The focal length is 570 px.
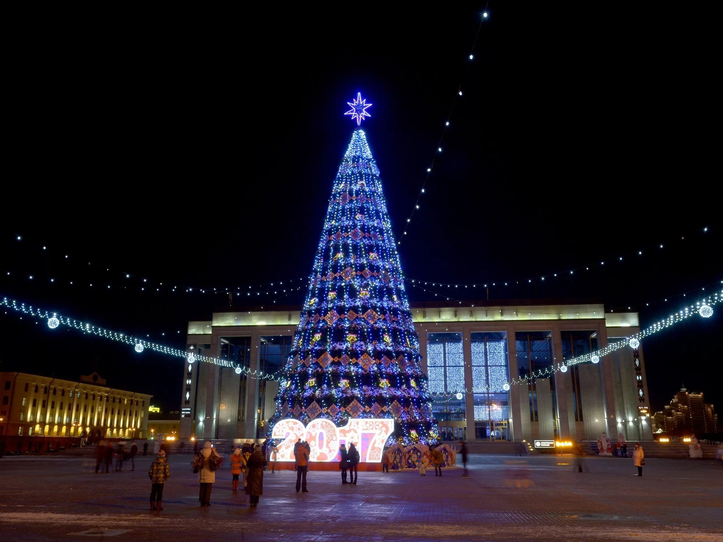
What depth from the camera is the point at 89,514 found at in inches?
391

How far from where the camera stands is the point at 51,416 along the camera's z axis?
2751 inches

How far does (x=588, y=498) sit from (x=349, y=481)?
23.9ft

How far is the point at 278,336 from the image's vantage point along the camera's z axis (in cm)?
5611

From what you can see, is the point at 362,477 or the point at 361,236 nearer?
the point at 362,477

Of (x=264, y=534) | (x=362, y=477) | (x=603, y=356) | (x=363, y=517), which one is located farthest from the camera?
(x=603, y=356)

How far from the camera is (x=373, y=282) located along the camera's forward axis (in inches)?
966

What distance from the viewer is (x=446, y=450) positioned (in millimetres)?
25268

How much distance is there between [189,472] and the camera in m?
22.3

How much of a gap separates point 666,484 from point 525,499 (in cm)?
679

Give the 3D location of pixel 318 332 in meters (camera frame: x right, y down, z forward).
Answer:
(-1.86, 2.66, 24.48)

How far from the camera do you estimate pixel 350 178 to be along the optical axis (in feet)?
87.4

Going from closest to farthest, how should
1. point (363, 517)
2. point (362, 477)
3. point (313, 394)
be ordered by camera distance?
point (363, 517) < point (362, 477) < point (313, 394)

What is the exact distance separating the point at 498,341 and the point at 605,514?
149 feet

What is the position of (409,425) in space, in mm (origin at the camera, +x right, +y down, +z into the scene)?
(1999, 6392, 23578)

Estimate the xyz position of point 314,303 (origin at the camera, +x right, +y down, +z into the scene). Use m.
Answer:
(-2.09, 1.47, 25.25)

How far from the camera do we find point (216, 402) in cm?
5475

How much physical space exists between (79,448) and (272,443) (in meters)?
27.2

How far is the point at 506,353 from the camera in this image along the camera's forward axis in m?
53.1

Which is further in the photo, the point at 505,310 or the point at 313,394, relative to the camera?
the point at 505,310

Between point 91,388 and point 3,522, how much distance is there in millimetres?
76852

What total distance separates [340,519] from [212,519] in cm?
211

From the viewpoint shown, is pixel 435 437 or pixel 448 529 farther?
pixel 435 437
